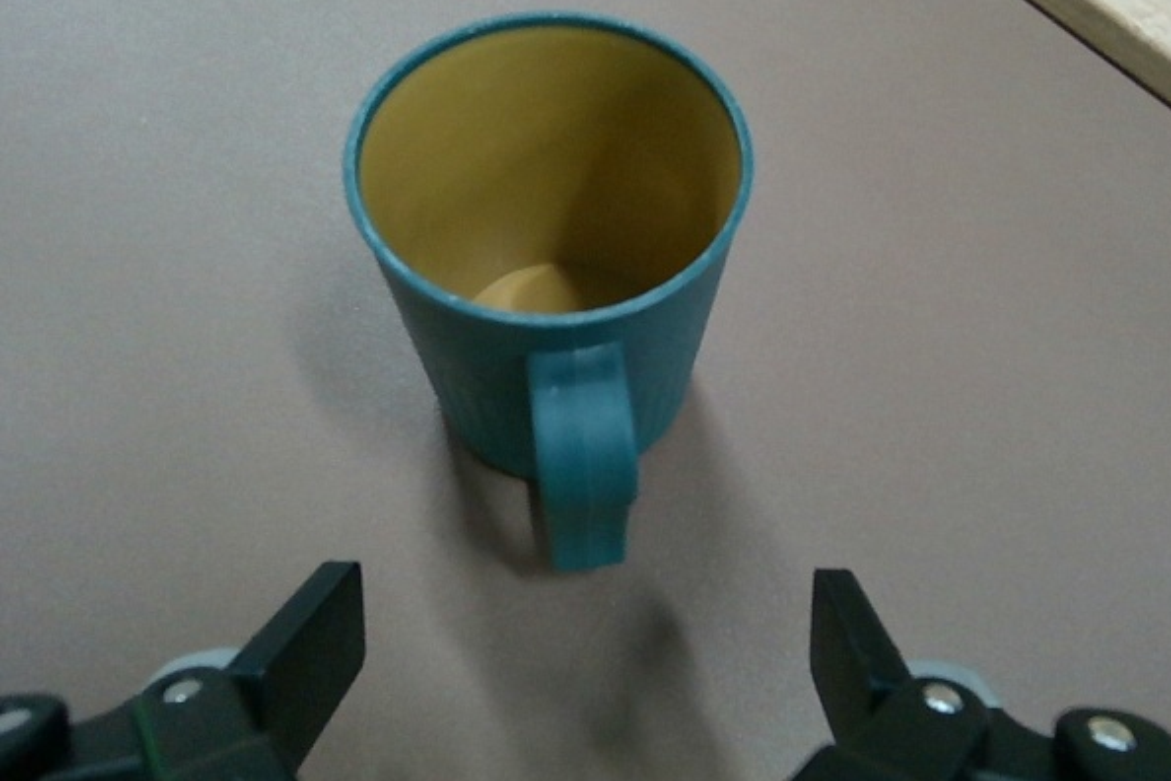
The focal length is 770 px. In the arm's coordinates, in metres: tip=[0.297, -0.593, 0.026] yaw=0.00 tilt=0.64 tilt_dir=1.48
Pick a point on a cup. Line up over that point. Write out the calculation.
Cup: at (549, 164)
Going straight down, the gripper lands at: (589, 636)
Offset right in the picture ≈ -0.013 m
Offset up in the picture ≈ 0.114 m
Picture right, in the arm's axes = (cos(yaw), sin(yaw)) = (cos(0.00), sin(0.00)) = (1.000, 0.000)
Picture up, in the arm's axes = (-sin(yaw), cos(yaw)) = (0.000, 1.000)
Move = offset right × picture right + offset up × picture up = -0.013 × (1.000, 0.000) + 0.114 × (0.000, 1.000) = (-0.013, 0.114) m
Target = tip + move = (0.297, -0.593) + (-0.013, 0.114) = (0.284, -0.479) m
Distance to move = √((-0.013)² + 0.114²) = 0.115 m
Lined up to begin with (within 0.02 m)? 0.115 ≥ 0.02, so no
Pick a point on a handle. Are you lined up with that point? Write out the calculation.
Handle: at (580, 399)
Going straight down, the gripper lands at: (589, 636)
Offset right in the picture ≈ -0.002 m
Offset up in the picture ≈ 0.027 m
Picture right, in the arm's axes = (cos(yaw), sin(yaw)) = (cos(0.00), sin(0.00)) = (1.000, 0.000)
Picture up, in the arm's axes = (-sin(yaw), cos(yaw)) = (0.000, 1.000)
Move = offset right × picture right + offset up × picture up = -0.002 × (1.000, 0.000) + 0.027 × (0.000, 1.000) = (-0.002, 0.027) m
Target = tip + move = (0.297, -0.593) + (-0.002, 0.027) = (0.295, -0.566) m
Distance to move = √((-0.002)² + 0.027²) = 0.027 m
Lined up (within 0.02 m)? 0.027 ≥ 0.02, so no
